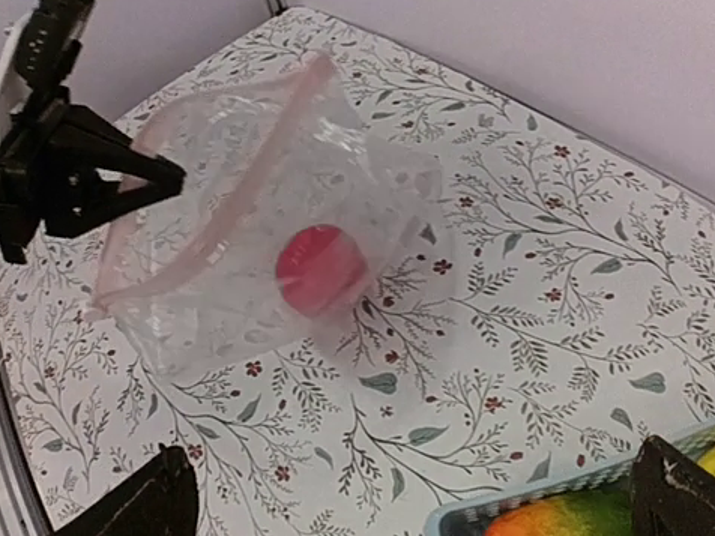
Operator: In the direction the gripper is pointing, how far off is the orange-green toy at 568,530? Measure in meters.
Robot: 0.093
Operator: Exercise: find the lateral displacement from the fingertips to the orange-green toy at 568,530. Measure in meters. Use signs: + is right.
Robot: 0.099
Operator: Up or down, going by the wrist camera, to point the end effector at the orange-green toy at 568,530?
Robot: down
